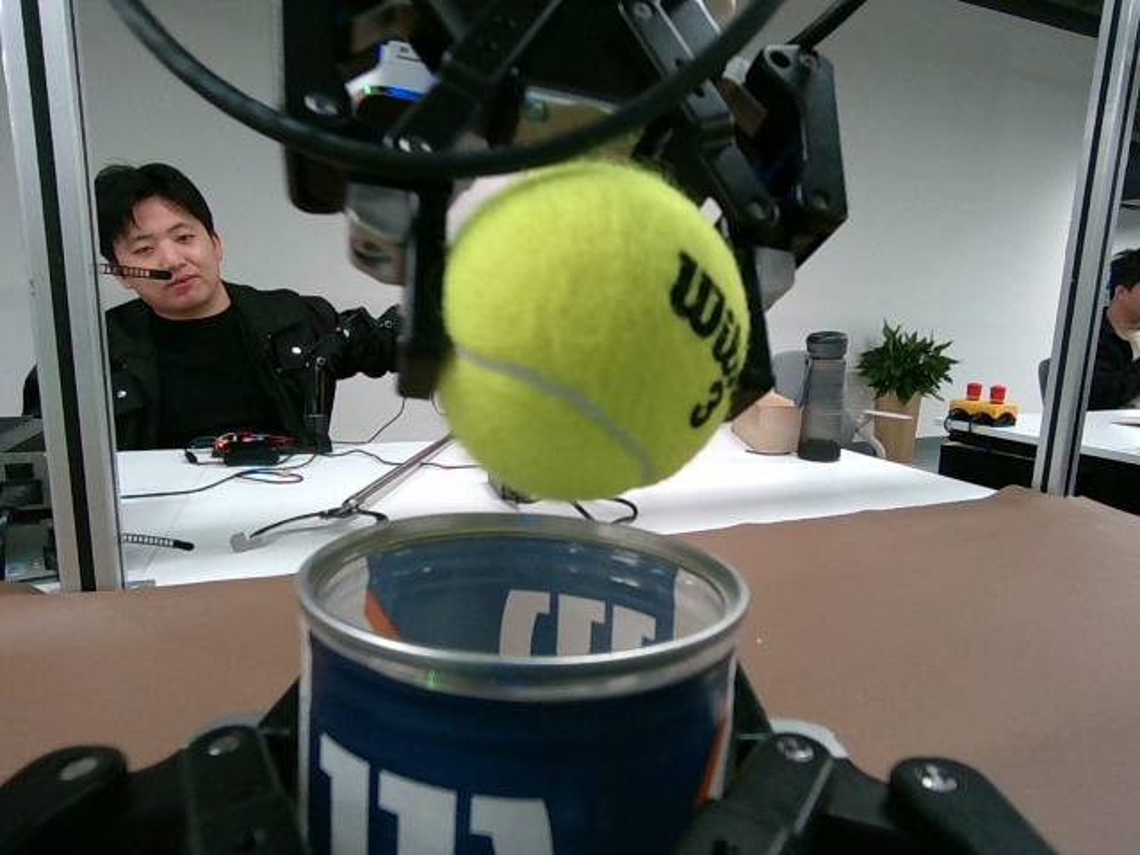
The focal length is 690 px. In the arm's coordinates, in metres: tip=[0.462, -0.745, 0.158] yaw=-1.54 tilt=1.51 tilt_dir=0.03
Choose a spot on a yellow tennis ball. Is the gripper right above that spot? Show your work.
Yellow tennis ball: pixel (588, 328)
Where the gripper would land: (532, 695)
Gap right in the picture ≈ 0.009 m
Gap up in the picture ≈ -0.020 m (measured parallel to the ground, though from here the point appears above the landing spot)
Picture right, in the arm's axes = (cos(yaw), sin(yaw)) = (cos(-1.54), sin(-1.54)) = (0.031, -1.000)
Picture up, in the arm's axes = (-sin(yaw), cos(yaw)) = (1.000, 0.031)
Move = gap right × picture right + gap up × picture up = 0.009 × (0.031, -1.000) + (-0.020) × (1.000, 0.031) = (-0.020, -0.010) m
New position = tip + move = (0.462, -0.745) + (-0.020, -0.010) = (0.442, -0.755) m
Length of the move = √((-0.020)² + (-0.010)²) = 0.022 m
Lined up (within 0.02 m)? 0.022 ≥ 0.02, so no
